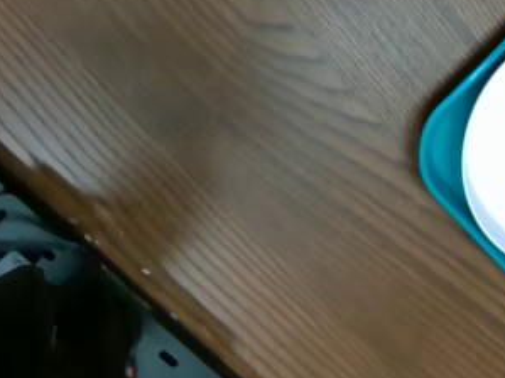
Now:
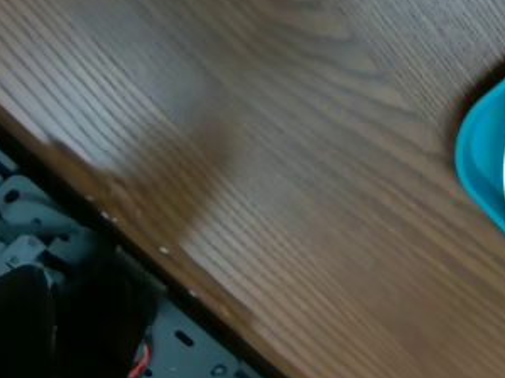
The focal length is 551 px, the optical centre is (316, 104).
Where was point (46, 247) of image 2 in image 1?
[33, 264]
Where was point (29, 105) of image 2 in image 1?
[16, 129]
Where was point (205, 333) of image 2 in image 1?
[189, 352]
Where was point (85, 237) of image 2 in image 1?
[72, 252]
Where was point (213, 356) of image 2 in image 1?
[198, 377]
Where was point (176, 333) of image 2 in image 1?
[160, 353]
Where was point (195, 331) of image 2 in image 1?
[179, 350]
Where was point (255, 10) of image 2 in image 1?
[235, 34]
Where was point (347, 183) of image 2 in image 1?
[321, 194]
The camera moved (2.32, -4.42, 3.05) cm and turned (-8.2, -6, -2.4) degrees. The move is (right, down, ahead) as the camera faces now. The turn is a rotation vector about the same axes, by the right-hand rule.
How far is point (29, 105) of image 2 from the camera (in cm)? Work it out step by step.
Match in image 1: (16, 129)
Lens distortion: small
With the camera's turn undone = (16, 129) rotated by (8.2, 6, 2.4) degrees = (87, 40)
Parallax in y = 40 - 105 = -65 px
Pixels from centre = 40 - 104 = -64 px
Depth = (focal length · move down - pixels from centre · move ahead) / parallax = (551 · (-4.42) - (-64) · 3.05) / (-65) = (-2435.42 - (-195.2)) / (-65) = -2240.22 / (-65) = 34.5 cm
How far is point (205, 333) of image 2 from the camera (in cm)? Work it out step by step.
Match in image 1: (189, 352)
Lens distortion: small
With the camera's turn undone = (189, 352) rotated by (8.2, 6, 2.4) degrees = (245, 255)
Parallax in y = 255 - 333 = -78 px
Pixels from centre = 255 - 104 = 151 px
Depth = (focal length · move down - pixels from centre · move ahead) / parallax = (551 · (-4.42) - 151 · 3.05) / (-78) = (-2435.42 - 460.55) / (-78) = -2895.97 / (-78) = 37.1 cm
